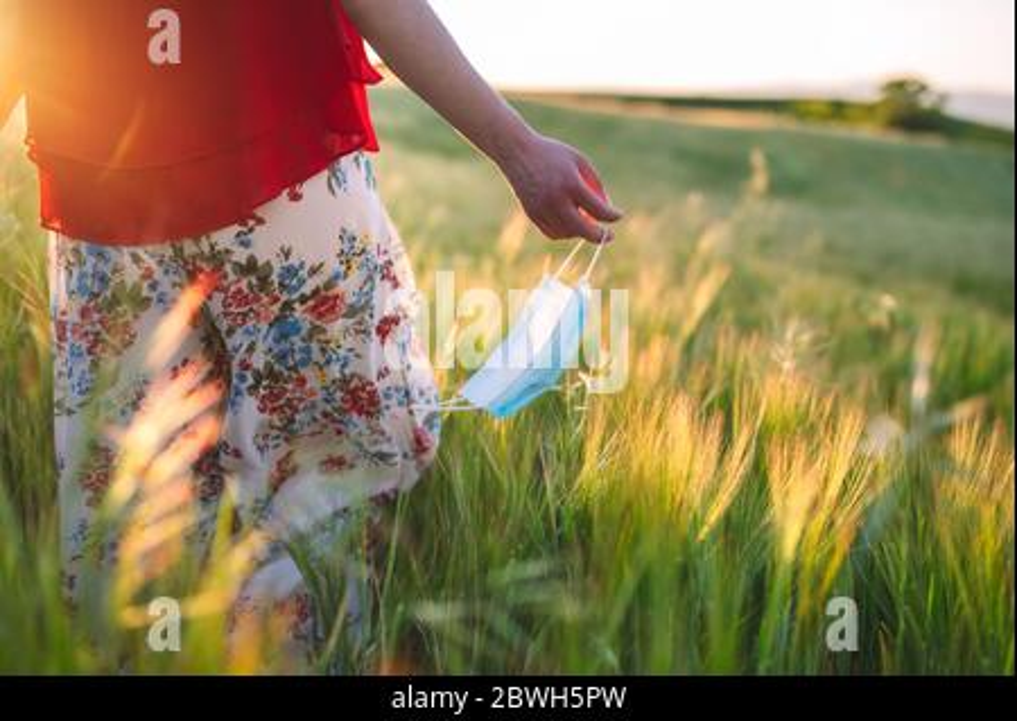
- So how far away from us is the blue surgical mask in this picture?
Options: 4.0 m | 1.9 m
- 1.9 m
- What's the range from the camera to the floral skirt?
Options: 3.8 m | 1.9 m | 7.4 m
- 1.9 m
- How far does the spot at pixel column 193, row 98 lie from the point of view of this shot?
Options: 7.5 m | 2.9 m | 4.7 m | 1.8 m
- 1.8 m
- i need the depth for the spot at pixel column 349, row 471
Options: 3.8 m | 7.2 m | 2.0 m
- 2.0 m
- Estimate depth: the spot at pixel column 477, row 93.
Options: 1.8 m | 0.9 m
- 1.8 m
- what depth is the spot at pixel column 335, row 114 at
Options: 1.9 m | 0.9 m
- 1.9 m
